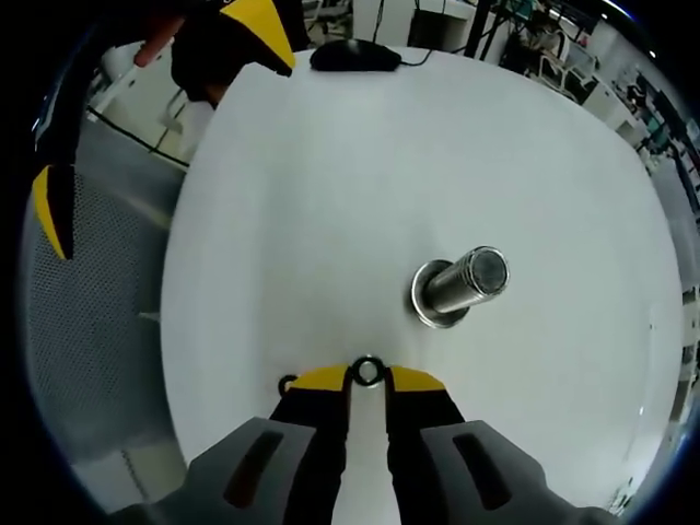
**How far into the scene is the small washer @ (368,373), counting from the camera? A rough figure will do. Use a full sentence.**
From the viewpoint of this photo, the small washer @ (368,373) is 0.12 m away.

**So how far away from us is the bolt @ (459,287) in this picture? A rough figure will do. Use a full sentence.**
Looking through the camera, the bolt @ (459,287) is about 0.08 m away.

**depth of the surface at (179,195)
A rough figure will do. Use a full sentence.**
As far as I can tell, the surface at (179,195) is 0.16 m from the camera.

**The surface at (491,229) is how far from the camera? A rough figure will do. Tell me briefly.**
The surface at (491,229) sits 0.15 m from the camera.

